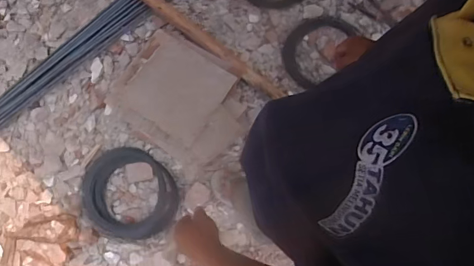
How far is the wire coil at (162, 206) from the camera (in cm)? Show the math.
Endpoints: (81, 195), (180, 195)
Physical span: about 37.3 cm
Span in the image = 180 - 81 = 99 px
Focal length: about 380 px
Distance = focal length * physical span / span in the image = 380 * 37.3 / 99 = 143.2 cm
